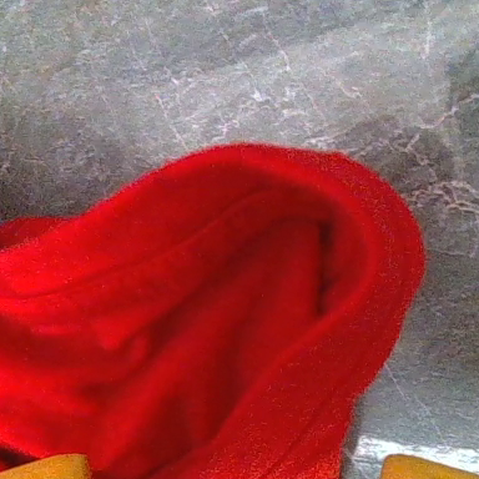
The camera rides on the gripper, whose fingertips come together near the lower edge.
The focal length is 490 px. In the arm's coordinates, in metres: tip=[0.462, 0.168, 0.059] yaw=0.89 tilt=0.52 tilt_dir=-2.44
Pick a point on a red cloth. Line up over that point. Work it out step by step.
Red cloth: at (188, 334)
Going straight down, the gripper lands at: (259, 449)
Error right in the picture: about -0.022 m
Error up in the picture: about 0.019 m
Picture right, in the arm's axes = (cos(yaw), sin(yaw)) = (cos(0.89), sin(0.89)) = (0.629, 0.777)
Picture up, in the arm's axes = (-sin(yaw), cos(yaw)) = (-0.777, 0.629)
Move = error right * picture right + error up * picture up = -0.022 * (0.629, 0.777) + 0.019 * (-0.777, 0.629) = (-0.029, -0.005) m
Target = tip + move = (0.462, 0.168) + (-0.029, -0.005) = (0.433, 0.163) m
Length of the move = sqrt((-0.029)^2 + (-0.005)^2) = 0.029 m
Lined up to begin with (within 0.02 m)? 0.029 >= 0.02, so no
